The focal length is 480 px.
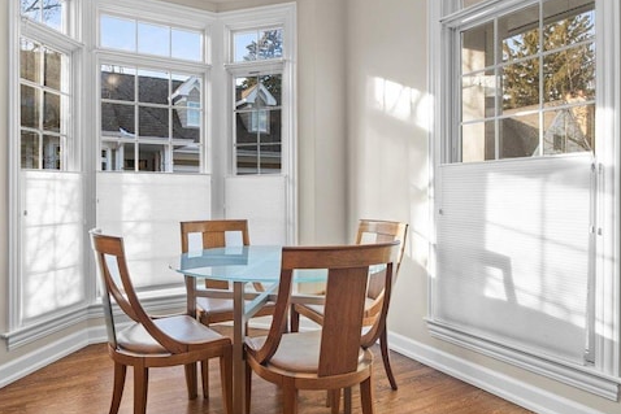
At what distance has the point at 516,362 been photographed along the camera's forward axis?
268 cm

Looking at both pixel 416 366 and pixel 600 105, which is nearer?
pixel 600 105

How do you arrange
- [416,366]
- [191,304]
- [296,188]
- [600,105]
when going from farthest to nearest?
[296,188]
[416,366]
[191,304]
[600,105]

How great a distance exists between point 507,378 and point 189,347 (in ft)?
5.80

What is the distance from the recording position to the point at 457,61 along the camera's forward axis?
314 cm

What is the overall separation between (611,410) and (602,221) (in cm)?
86

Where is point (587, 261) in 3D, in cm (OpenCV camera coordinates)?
(129, 25, 236)

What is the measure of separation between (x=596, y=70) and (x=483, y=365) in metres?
1.68

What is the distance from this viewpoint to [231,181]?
4.04m

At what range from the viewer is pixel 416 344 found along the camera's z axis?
334cm

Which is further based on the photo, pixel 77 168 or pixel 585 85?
pixel 77 168

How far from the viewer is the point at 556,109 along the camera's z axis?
256cm

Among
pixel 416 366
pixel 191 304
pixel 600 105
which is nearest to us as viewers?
pixel 600 105

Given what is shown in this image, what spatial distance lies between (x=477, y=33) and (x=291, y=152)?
160 cm

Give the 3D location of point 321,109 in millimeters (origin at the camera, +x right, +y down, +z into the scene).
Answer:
(83, -783, 3860)

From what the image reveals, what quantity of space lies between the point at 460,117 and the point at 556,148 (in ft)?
2.32

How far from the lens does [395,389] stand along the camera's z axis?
282 centimetres

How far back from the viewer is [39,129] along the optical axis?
3.14 m

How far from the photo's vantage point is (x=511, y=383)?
2719 mm

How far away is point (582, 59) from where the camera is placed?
8.00 ft

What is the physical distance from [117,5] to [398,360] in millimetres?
3322

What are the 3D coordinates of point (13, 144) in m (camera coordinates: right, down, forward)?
(-1.82, -0.38, 2.81)

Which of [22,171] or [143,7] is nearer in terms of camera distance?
[22,171]
